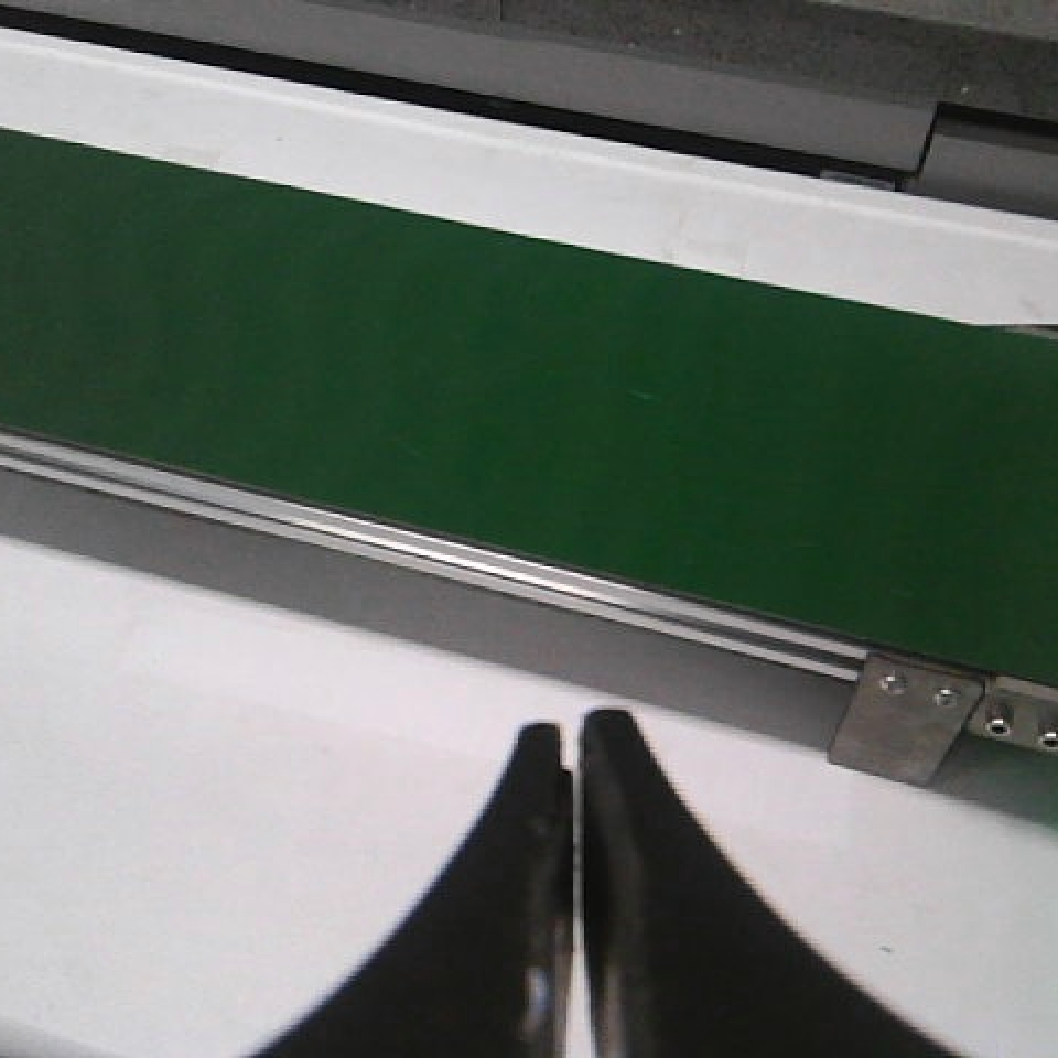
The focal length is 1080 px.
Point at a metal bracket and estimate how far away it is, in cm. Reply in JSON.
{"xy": [904, 721], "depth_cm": 33.9}
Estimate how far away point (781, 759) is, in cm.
37.2
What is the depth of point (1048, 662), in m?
0.317
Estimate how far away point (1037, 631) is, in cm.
32.3
